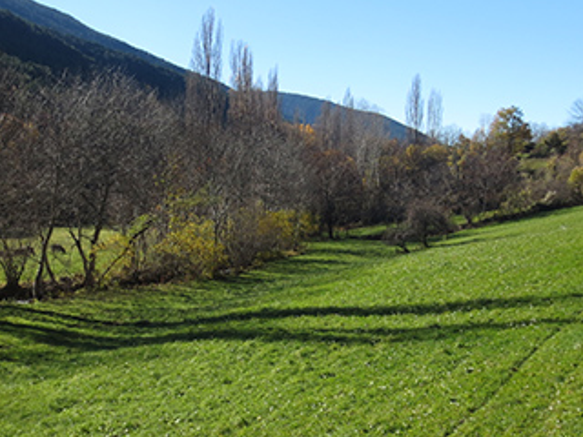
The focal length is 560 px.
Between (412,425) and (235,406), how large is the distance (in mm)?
4139

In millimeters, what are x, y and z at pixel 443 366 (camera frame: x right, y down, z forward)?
(3234, 3115, 12024)

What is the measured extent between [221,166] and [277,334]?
957 inches

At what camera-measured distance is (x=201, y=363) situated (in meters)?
15.9

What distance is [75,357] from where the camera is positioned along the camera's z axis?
1819 centimetres

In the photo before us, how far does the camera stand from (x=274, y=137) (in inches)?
2061

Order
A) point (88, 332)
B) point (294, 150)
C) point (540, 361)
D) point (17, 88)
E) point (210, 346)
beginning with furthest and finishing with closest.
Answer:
point (294, 150) > point (17, 88) > point (88, 332) > point (210, 346) > point (540, 361)

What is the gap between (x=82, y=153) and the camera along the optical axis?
90.0 feet

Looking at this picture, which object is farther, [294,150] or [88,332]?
[294,150]

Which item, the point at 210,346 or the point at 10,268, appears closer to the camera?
the point at 210,346

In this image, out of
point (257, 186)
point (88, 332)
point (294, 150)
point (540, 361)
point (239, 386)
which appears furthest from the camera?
point (294, 150)

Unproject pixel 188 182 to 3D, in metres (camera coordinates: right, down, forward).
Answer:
(-6.61, -2.37, 36.26)

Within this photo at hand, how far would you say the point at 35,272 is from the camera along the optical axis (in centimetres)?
3164

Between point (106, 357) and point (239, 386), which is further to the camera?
point (106, 357)

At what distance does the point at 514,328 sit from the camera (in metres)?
13.7

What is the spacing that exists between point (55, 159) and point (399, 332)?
1913 cm

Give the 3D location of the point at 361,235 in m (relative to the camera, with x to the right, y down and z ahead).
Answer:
(7.38, 1.68, 58.60)

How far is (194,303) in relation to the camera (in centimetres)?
2626

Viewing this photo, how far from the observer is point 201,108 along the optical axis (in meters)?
55.2

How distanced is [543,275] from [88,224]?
26692 millimetres

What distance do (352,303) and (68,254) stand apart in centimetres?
2492

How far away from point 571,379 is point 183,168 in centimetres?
2966

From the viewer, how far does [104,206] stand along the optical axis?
29.5 metres
